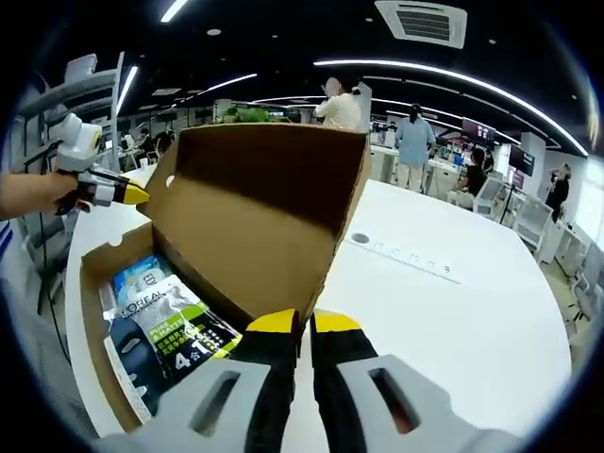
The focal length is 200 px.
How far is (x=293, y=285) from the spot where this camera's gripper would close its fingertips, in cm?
2.8

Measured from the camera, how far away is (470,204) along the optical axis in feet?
5.525

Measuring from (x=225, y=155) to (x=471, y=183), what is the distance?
2.551m

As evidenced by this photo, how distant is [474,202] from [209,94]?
712.0 centimetres

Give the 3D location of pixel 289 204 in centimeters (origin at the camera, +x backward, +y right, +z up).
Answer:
(-17.7, -1.2, 1.7)

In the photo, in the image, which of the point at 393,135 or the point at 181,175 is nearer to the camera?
the point at 181,175

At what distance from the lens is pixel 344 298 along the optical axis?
27.6 centimetres

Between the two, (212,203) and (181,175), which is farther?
(181,175)

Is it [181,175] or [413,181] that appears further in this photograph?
[413,181]

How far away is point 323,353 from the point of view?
0.068m

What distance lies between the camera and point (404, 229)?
48.0 cm

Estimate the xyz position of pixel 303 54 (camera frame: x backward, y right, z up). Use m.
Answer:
(-3.213, 0.009, 3.716)

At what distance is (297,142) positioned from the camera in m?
0.164

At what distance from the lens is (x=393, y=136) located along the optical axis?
4480mm

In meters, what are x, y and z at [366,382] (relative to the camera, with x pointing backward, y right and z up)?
(-0.046, 0.020, -0.051)

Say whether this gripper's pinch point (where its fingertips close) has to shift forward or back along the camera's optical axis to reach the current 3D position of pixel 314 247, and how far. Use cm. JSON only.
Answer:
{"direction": "forward", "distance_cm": 2.8}

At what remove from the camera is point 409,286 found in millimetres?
297

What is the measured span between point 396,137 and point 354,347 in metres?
2.807

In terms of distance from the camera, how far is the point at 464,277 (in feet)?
0.998

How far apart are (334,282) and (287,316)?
0.216 m

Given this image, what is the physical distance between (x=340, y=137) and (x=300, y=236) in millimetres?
86

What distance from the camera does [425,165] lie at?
7.188 feet

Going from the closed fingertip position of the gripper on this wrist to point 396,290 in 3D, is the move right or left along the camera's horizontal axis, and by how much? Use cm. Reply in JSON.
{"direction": "right", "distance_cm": 14.4}

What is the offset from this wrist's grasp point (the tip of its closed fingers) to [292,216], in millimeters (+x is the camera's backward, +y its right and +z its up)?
(-45, -21, 61)

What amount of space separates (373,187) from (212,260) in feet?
2.479

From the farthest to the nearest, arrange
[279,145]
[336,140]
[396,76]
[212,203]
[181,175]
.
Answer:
[396,76] → [181,175] → [212,203] → [279,145] → [336,140]

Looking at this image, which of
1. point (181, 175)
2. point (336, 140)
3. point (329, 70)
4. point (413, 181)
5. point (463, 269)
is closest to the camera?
point (336, 140)
